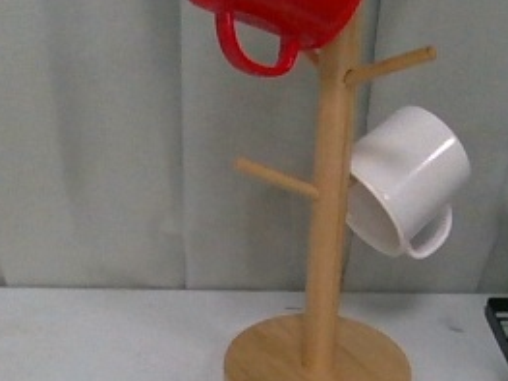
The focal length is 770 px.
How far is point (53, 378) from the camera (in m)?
0.518
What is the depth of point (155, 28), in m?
0.479
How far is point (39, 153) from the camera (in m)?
0.521
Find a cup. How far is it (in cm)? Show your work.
Position in the image: (408, 165)
Endpoints: (380, 252), (428, 111)
Size in pixels = sqrt((428 - 380)^2 + (252 - 111)^2) = 149 px
Real size: about 9.0 cm
Distance from the camera = focal length * real size / size in pixels = 770 * 9.0 / 149 = 46.5 cm
